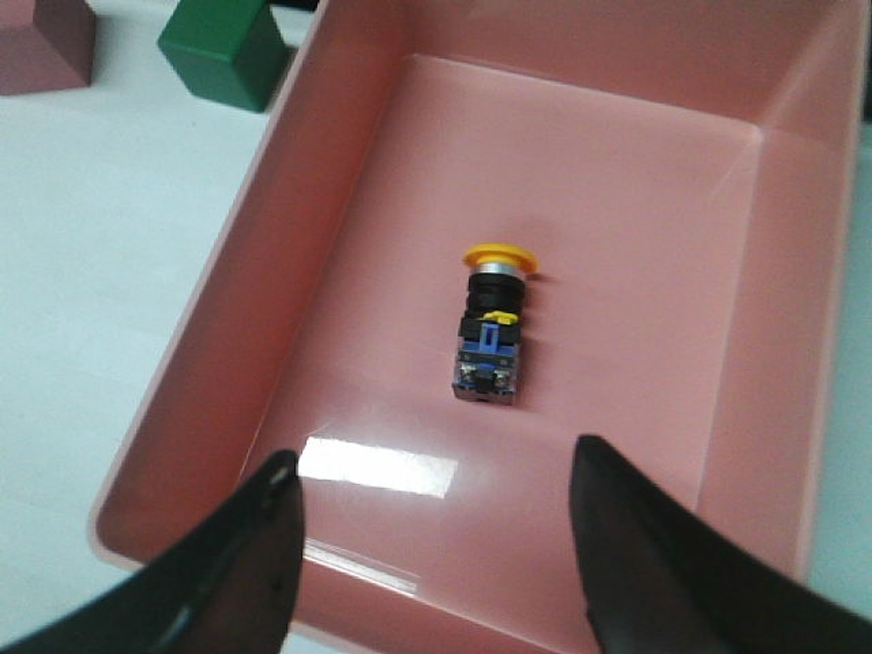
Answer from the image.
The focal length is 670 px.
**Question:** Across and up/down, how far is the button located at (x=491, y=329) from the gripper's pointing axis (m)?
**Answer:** right: 0.024 m, down: 0.048 m

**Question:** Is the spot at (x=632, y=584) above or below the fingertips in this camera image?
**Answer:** below

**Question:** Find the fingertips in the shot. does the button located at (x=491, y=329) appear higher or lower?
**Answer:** higher

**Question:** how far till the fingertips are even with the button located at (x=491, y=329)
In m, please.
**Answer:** 0.196 m

